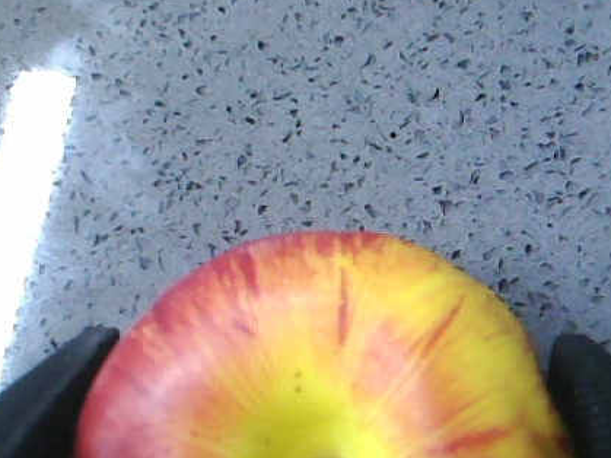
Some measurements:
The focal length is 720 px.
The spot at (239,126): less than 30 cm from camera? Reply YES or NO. YES
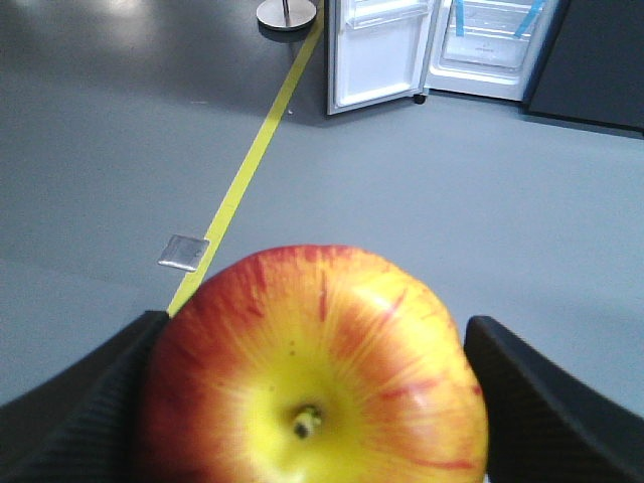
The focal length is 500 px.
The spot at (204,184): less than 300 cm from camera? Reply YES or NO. YES
